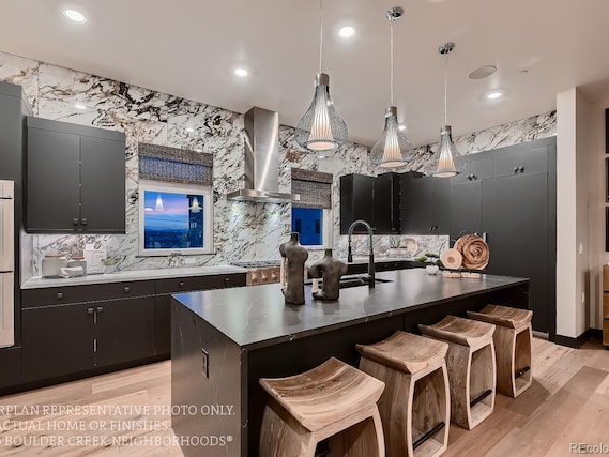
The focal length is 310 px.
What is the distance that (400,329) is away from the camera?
2.16 metres

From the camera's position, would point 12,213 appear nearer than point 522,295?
Yes

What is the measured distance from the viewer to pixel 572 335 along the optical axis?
3701 mm

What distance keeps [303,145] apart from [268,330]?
129cm

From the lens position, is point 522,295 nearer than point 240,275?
Yes

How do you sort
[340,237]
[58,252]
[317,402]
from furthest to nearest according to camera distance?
[340,237]
[58,252]
[317,402]

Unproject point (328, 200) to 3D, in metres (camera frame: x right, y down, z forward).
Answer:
(0.40, -0.48, 5.37)

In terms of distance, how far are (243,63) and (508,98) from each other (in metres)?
3.24

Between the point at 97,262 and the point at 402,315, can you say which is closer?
the point at 402,315

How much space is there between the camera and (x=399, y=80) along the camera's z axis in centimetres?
344

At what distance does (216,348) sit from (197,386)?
0.43 metres

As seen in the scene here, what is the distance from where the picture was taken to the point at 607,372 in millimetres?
3037

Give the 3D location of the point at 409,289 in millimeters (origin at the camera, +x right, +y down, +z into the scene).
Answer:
(759, 443, 2294)

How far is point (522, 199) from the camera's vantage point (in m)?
4.13

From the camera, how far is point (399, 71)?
3.23 metres

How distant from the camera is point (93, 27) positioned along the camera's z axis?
2.47m

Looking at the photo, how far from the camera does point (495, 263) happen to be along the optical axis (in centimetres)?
433

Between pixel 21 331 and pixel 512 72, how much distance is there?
5.11 meters

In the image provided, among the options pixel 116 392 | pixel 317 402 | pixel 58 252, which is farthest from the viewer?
pixel 58 252

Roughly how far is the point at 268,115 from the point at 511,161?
330cm

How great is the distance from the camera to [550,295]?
153 inches

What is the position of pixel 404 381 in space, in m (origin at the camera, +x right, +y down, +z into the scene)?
(0.51, 0.79, 1.64)

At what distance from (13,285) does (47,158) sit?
1128 mm
